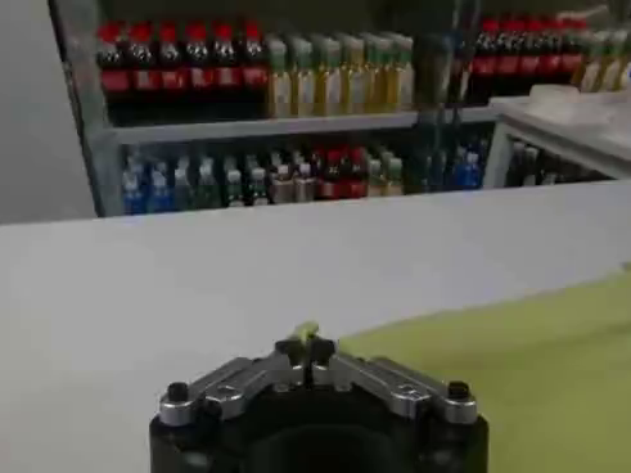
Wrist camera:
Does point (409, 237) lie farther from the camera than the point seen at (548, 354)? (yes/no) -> Yes
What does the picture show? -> A robot gripper is over a table with a piece of fabric on it, with shelves of bottled drinks in the background.
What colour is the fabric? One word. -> Yellow
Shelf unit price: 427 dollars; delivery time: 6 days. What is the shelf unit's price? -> 427 dollars
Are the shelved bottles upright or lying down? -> Upright
